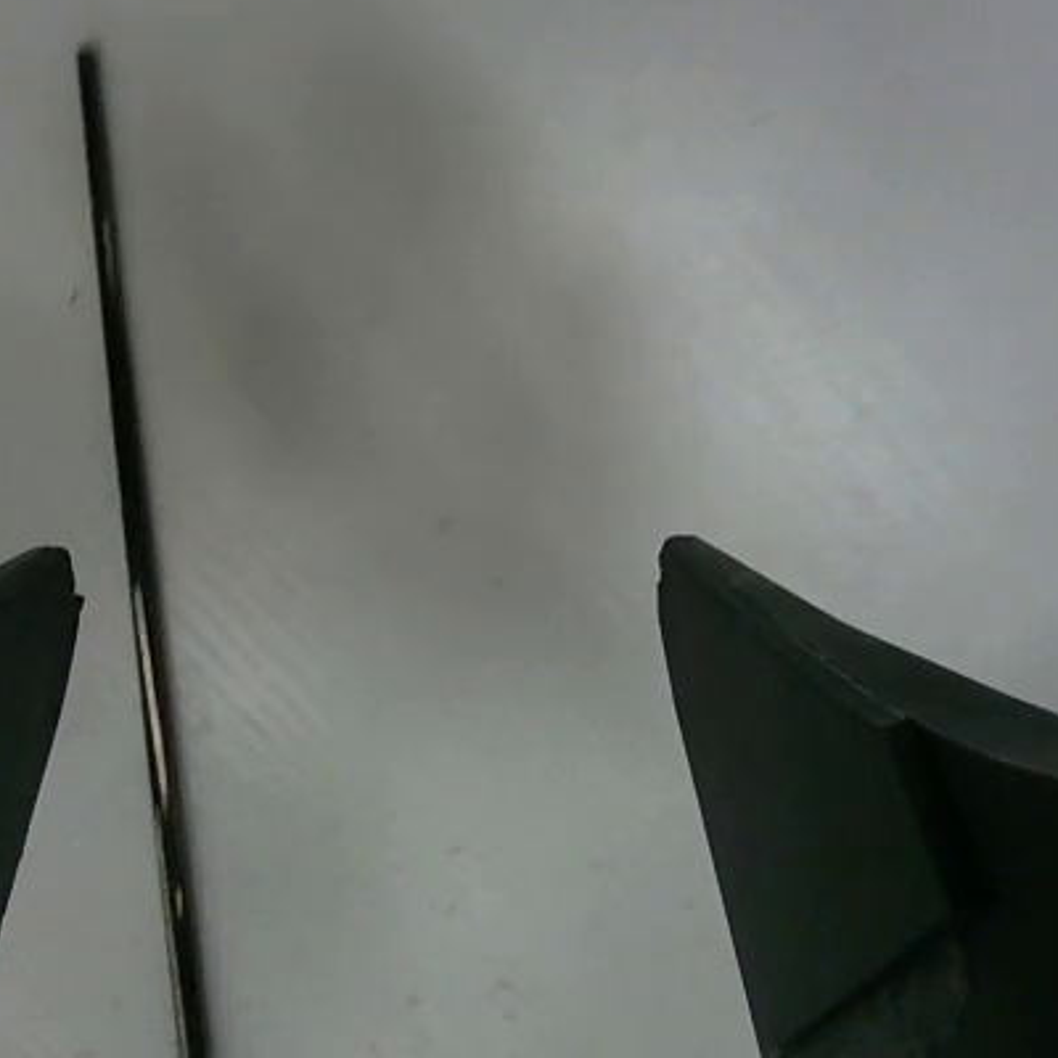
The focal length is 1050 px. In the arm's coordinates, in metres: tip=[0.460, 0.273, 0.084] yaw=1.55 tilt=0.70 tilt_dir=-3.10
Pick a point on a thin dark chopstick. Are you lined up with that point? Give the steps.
Thin dark chopstick: pixel (128, 530)
Going straight down, the gripper lands at: (387, 490)
Error right in the picture ≈ -0.051 m
Error up in the picture ≈ -0.008 m
Picture right, in the arm's axes = (cos(yaw), sin(yaw)) = (cos(1.55), sin(1.55)) = (0.021, 1.000)
Picture up, in the arm's axes = (-sin(yaw), cos(yaw)) = (-1.000, 0.021)
Move = error right * picture right + error up * picture up = -0.051 * (0.021, 1.000) + (-0.008) * (-1.000, 0.021) = (0.007, -0.051) m
Target = tip + move = (0.460, 0.273) + (0.007, -0.051) = (0.467, 0.222) m
Distance to move = sqrt(0.007^2 + (-0.051)^2) = 0.051 m
Lined up (within 0.02 m)? 0.051 >= 0.02, so no
